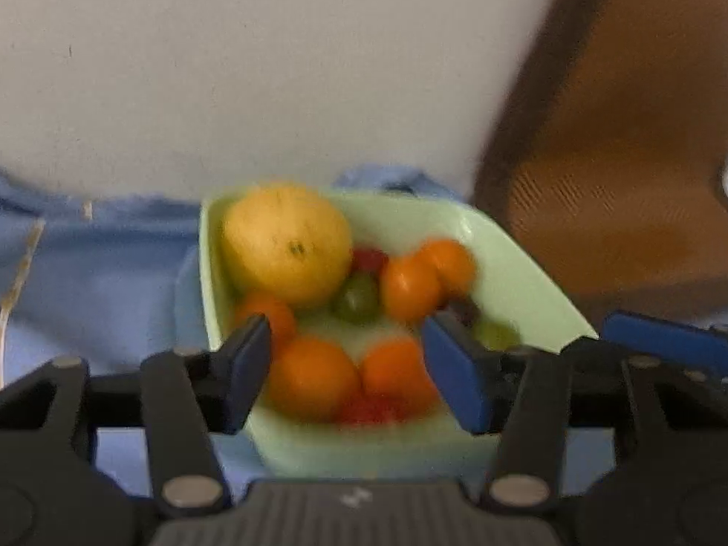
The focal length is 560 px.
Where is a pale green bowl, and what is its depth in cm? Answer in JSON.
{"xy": [528, 281], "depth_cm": 28.6}
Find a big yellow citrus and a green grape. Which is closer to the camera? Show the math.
Big yellow citrus: at (285, 244), depth ≈ 25.0 cm
Green grape: at (357, 296), depth ≈ 27.8 cm
Depths: 25.0 < 27.8
Closer to the camera: big yellow citrus
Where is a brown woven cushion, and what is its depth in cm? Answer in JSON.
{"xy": [639, 131], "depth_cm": 41.3}
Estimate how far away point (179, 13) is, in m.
0.27
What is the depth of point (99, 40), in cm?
25.7
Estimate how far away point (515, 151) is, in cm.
38.0
